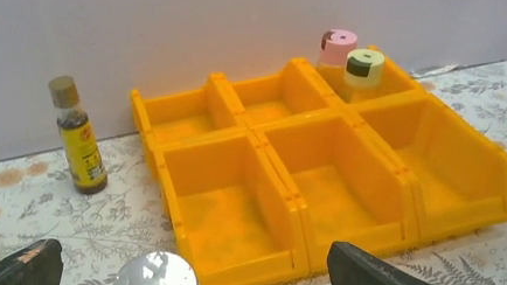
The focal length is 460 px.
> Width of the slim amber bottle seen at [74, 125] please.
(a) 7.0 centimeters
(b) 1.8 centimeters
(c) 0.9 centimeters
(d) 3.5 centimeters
d
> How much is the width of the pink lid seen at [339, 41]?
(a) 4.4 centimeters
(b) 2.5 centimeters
a
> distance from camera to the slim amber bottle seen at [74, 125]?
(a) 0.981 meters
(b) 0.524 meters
b
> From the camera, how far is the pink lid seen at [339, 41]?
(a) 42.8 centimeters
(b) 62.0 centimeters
b
